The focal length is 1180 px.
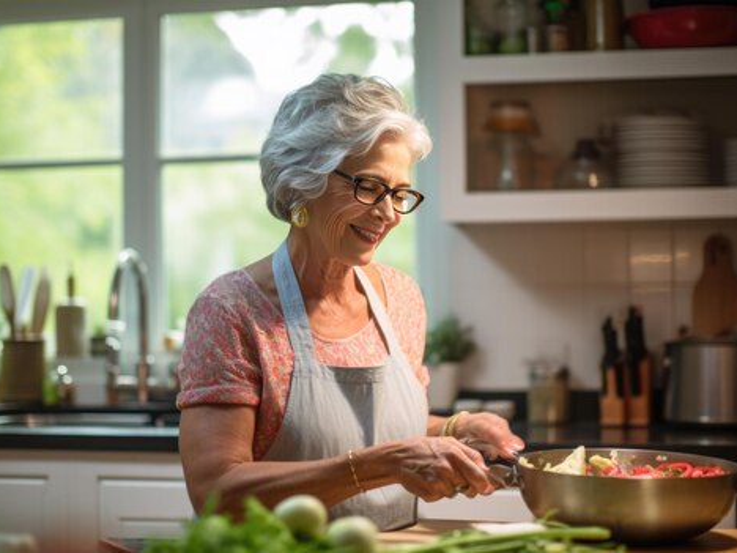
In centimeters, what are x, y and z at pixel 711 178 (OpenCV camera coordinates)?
(93, -27, 322)

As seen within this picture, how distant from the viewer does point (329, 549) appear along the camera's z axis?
1246 mm

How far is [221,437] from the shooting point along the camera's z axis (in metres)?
1.82

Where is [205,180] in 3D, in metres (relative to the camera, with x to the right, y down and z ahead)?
(-0.54, -0.32, 3.89)

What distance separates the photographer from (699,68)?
10.6ft

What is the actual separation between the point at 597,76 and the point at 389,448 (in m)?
1.88

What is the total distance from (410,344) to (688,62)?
1476 millimetres

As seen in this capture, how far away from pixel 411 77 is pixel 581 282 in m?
0.85

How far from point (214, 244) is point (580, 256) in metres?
1.20

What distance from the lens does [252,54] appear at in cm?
387

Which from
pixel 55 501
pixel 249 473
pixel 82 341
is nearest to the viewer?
pixel 249 473

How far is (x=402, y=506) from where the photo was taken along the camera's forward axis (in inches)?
78.0

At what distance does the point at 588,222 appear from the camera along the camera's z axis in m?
3.55

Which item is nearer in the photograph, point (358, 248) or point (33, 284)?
point (358, 248)

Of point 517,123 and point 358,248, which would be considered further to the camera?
point 517,123

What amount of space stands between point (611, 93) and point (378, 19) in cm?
86

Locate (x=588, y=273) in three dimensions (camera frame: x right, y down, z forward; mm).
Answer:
(660, -9, 3558)

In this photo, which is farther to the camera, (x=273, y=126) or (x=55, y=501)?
(x=55, y=501)

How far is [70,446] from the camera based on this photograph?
10.1 feet

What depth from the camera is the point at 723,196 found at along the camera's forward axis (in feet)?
10.5

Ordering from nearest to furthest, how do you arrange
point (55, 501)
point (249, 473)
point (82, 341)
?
point (249, 473) → point (55, 501) → point (82, 341)

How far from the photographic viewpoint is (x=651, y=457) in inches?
71.9

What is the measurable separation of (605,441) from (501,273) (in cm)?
77
